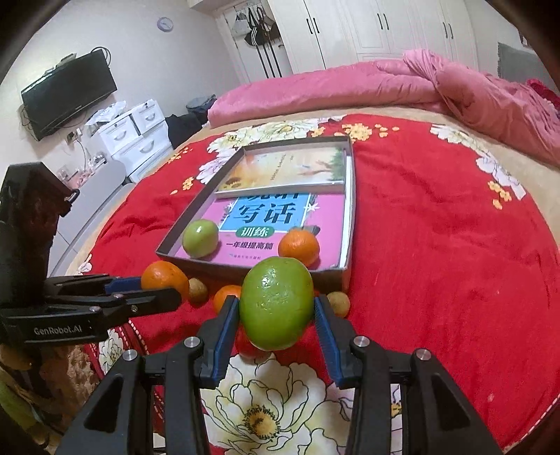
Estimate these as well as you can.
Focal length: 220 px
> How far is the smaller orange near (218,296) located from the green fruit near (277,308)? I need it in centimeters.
They're about 10 centimeters apart.
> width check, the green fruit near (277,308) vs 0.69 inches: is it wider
yes
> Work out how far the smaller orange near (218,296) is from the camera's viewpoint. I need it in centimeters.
Depth: 18 centimeters.
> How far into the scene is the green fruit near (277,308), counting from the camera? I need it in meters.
0.10 meters.
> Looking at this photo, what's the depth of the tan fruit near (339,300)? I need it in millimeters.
The camera is 163 millimeters from the tan fruit near (339,300).
